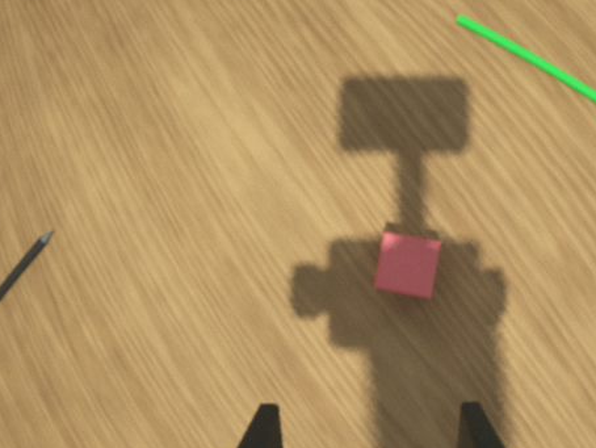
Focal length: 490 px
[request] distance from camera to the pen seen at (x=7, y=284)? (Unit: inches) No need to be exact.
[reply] 13in
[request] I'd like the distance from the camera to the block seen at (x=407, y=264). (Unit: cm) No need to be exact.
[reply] 23cm
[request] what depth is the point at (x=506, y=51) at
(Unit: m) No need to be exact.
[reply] 0.25m
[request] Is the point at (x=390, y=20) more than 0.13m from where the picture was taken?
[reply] yes
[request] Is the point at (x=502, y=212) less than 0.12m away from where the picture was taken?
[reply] no
